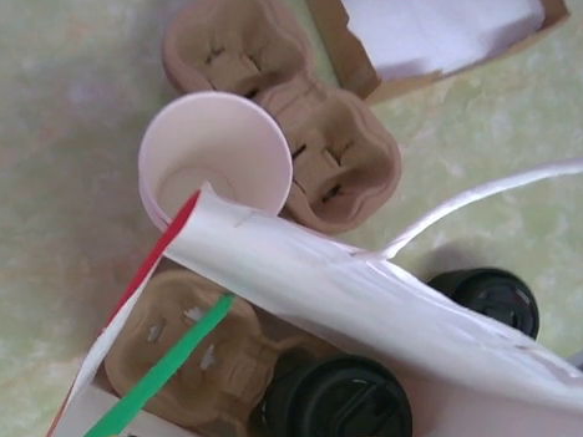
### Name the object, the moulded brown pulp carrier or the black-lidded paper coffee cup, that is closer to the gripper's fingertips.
the black-lidded paper coffee cup

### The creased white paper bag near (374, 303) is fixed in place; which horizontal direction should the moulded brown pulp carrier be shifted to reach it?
right

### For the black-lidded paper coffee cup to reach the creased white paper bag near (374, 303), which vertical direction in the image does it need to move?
up

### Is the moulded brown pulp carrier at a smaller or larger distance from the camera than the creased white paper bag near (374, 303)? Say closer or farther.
farther

